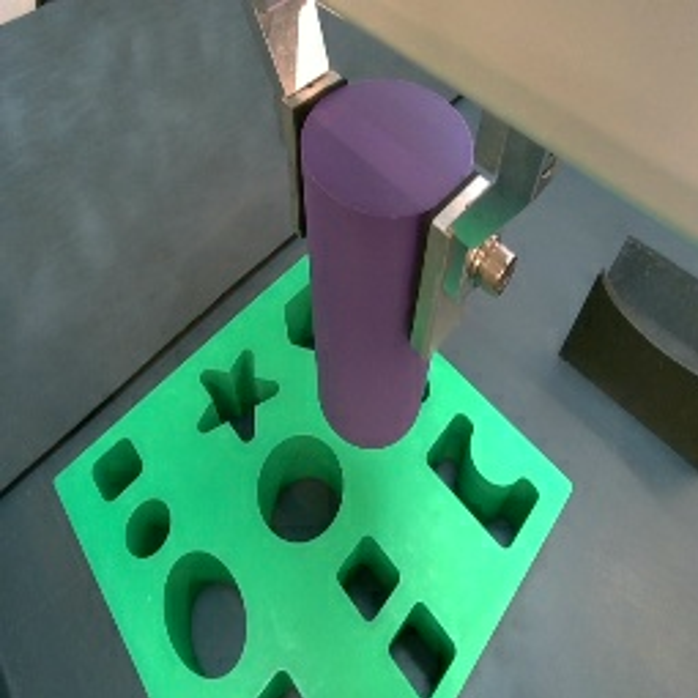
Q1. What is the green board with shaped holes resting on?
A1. A dark grey surface

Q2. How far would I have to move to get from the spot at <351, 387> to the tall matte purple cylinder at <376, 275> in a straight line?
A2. 4.4 cm

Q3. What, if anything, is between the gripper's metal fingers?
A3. The gripper is holding a purple cylinder.

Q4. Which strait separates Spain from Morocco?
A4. The Strait of Gibraltar separates Spain from Morocco.

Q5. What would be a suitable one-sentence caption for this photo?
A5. A robot gripper holds a purple cylinder above a green shape-sorting board.

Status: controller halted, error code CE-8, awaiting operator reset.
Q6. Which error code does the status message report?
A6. CE-8

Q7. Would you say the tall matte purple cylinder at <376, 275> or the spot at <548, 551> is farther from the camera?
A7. the spot at <548, 551>

